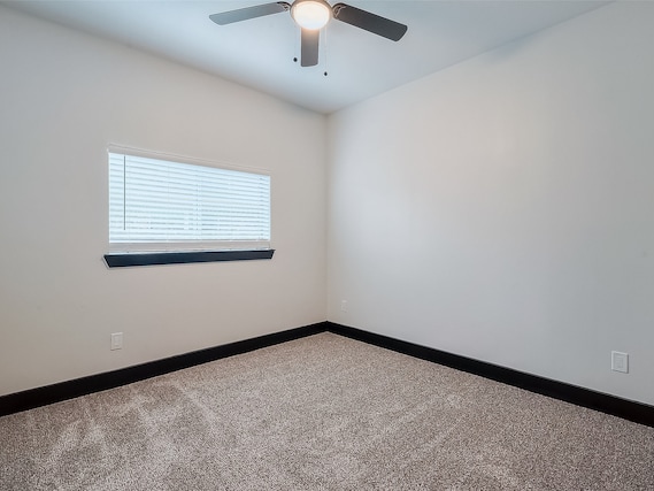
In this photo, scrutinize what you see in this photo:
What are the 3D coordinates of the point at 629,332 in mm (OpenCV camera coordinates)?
(1883, 544, 2101)

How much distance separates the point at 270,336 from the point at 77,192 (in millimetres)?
2130

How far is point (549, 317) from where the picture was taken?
243 centimetres

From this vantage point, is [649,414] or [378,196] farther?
[378,196]

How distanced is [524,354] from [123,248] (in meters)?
3.16

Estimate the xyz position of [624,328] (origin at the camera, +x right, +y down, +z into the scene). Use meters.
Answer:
(1.87, 0.52, 2.12)

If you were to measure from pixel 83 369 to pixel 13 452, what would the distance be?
28.4 inches

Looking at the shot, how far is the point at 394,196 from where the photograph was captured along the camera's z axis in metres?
3.44

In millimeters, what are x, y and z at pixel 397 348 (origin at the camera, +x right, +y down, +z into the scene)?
(706, 1039, 3419)

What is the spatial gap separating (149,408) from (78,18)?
266cm

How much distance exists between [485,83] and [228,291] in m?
2.89

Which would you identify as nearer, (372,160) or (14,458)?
(14,458)

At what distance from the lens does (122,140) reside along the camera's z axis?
2.64 meters

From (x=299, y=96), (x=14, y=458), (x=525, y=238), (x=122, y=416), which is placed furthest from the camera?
(x=299, y=96)

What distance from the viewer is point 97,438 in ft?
6.30

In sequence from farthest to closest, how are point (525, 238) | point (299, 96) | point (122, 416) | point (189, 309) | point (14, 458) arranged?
1. point (299, 96)
2. point (189, 309)
3. point (525, 238)
4. point (122, 416)
5. point (14, 458)

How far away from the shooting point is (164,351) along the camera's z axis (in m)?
2.89

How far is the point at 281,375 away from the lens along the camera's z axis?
2.83 m

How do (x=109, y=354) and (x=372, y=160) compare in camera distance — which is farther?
(x=372, y=160)

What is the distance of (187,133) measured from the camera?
2.99m

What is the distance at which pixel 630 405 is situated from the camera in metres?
2.08

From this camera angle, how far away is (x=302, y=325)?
3939 millimetres

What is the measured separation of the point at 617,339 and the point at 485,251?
1.00 m
